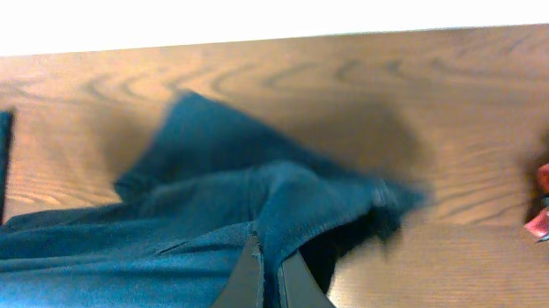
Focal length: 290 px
- distance from camera to the spot at column 179, row 17 (centimetres): 52.8
- the spot at column 122, row 196 depth estimate (centimetres): 53.7
- farther object (the spot at column 291, row 112 | the spot at column 293, row 255): spot at column 291, row 112
- relative depth the spot at column 100, row 61 wrt the spot at column 461, row 281 (centimetres): 20.8
- d(the spot at column 100, row 61, the spot at column 179, row 17) (centimetres): 24.0
- the spot at column 403, row 68 camera depth (centimetres): 51.5
